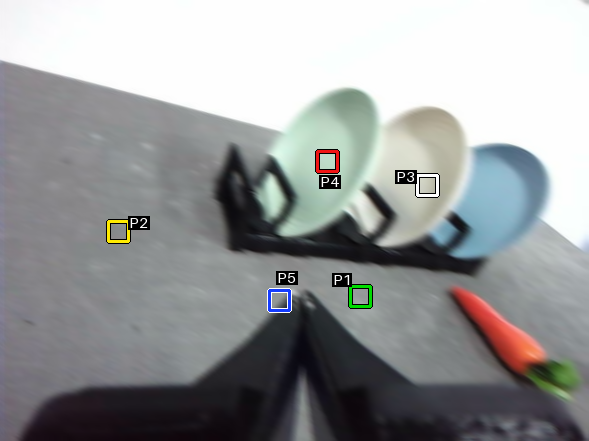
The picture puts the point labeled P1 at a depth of 49.6 centimetres.
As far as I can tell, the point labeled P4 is 53.9 centimetres from the camera.
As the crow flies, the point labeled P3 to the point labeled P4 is 15.4 centimetres.
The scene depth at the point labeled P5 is 43.6 centimetres.
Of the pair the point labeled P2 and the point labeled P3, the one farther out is the point labeled P3.
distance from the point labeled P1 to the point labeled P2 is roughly 27.8 centimetres
